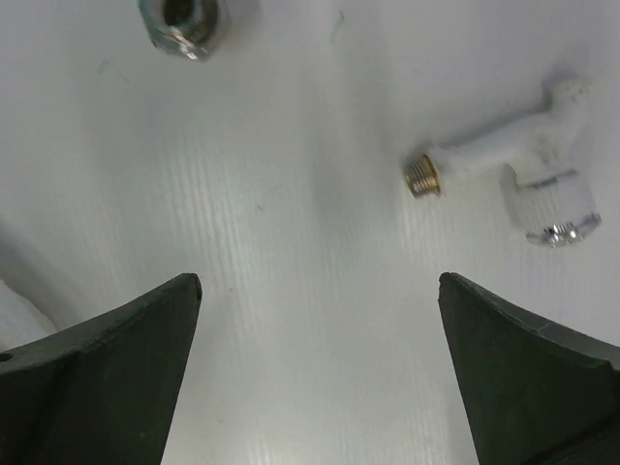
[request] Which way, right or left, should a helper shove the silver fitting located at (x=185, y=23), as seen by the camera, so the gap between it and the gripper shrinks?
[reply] Right
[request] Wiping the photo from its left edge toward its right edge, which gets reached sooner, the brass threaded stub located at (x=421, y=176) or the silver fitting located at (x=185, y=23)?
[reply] The silver fitting
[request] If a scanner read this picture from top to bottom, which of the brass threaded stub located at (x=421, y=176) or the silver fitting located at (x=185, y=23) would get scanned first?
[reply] The silver fitting
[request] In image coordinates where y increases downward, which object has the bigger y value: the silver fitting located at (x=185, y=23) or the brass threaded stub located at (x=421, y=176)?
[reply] The brass threaded stub
